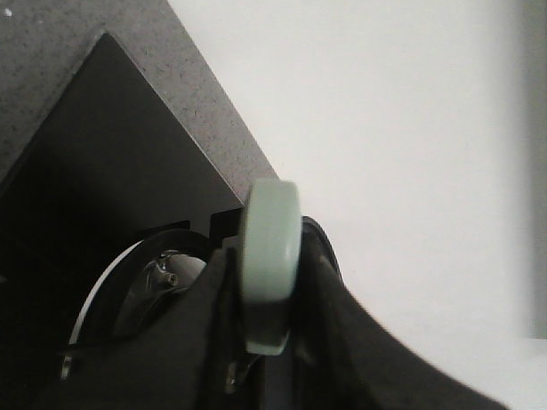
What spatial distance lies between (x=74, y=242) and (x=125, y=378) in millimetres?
171

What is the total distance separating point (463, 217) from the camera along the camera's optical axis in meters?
0.532

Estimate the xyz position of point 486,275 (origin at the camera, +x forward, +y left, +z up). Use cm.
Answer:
(62.7, -30.2, -9.9)

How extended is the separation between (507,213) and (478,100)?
18.1 cm

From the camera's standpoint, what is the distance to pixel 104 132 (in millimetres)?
249

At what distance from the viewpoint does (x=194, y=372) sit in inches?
2.52

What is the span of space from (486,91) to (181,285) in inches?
12.46

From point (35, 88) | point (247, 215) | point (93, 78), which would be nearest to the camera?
point (247, 215)

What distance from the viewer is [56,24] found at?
235 millimetres

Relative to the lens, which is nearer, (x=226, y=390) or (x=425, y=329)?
(x=226, y=390)

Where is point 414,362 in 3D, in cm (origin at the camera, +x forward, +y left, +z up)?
(7.1, -2.3, -2.5)

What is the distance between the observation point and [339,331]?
0.263ft

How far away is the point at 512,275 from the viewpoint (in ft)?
2.031

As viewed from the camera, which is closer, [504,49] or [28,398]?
[28,398]

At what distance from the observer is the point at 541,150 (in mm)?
441

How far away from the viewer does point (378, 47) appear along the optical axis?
0.366 m

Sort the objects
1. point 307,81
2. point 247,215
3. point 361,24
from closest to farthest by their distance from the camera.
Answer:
point 247,215 < point 361,24 < point 307,81

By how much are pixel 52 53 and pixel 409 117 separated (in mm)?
314

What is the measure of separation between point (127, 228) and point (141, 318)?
0.181 feet

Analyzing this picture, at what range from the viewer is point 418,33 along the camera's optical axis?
0.353 meters

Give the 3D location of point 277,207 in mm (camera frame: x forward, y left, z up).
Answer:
(112, -1, -1)

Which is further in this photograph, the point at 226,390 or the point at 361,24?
the point at 361,24

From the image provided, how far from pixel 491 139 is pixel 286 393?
1.194ft
